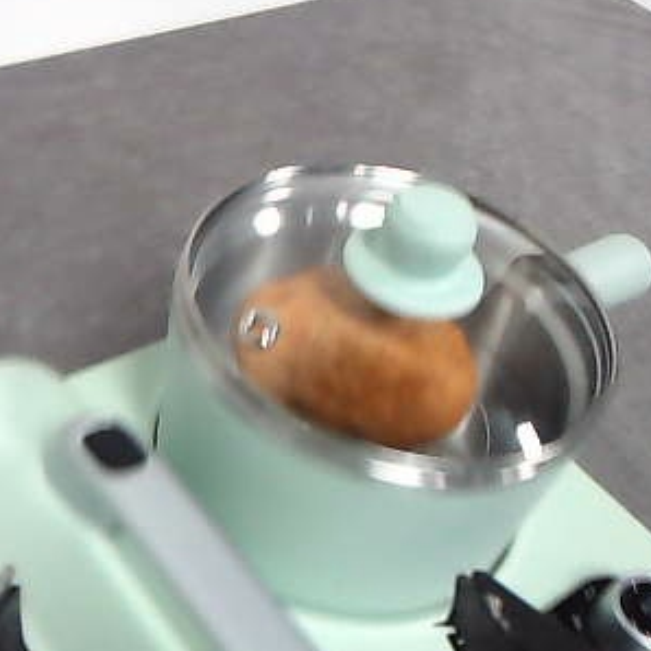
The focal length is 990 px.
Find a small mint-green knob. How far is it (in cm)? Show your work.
Location: (416, 269)
Edges: (344, 251), (472, 251)
Span in pixels = 472 - 344 = 128 px
True span ≈ 4.4 cm
Distance from the camera = focal length * true span / span in pixels = 990 * 4.4 / 128 = 34.0 cm
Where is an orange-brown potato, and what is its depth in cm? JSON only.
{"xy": [372, 374], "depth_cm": 35.1}
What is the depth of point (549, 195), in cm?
68.2
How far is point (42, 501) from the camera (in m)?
0.34
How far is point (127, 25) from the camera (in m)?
0.73
